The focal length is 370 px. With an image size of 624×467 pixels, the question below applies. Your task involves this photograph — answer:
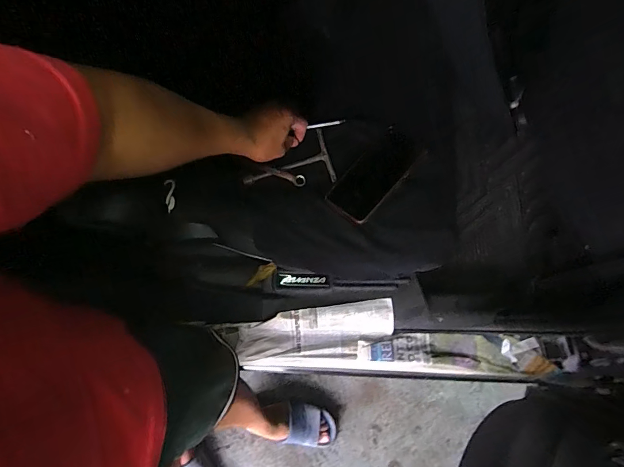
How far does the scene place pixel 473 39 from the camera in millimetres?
848

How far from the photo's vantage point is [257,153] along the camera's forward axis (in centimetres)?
54.6

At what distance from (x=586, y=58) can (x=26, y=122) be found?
1.059 meters

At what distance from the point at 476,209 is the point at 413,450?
740mm

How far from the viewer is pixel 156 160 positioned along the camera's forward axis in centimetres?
38.1

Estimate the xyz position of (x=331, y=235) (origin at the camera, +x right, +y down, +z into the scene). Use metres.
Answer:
(0.029, 0.003, 0.544)

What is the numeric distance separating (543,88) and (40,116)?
104.1cm

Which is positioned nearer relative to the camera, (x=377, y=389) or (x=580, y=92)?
(x=580, y=92)

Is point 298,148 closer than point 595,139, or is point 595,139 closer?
point 298,148

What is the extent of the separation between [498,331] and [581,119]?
0.556 meters

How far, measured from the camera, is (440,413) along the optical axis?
3.690 feet

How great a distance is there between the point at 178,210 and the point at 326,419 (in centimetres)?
79.9

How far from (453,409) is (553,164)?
0.764 m

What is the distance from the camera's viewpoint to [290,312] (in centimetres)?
77.1

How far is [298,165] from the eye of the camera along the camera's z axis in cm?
61.9

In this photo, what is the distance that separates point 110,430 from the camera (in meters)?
0.352

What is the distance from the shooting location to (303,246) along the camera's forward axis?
58.1 cm

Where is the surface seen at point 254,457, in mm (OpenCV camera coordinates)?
(-174, 673, 1099)

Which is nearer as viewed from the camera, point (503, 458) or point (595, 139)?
point (503, 458)

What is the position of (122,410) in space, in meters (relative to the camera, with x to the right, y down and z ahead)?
(-0.196, 0.183, 0.377)

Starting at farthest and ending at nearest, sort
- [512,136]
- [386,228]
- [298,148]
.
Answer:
[512,136] > [298,148] > [386,228]

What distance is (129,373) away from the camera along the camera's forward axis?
41.0cm

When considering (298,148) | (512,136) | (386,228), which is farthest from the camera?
(512,136)
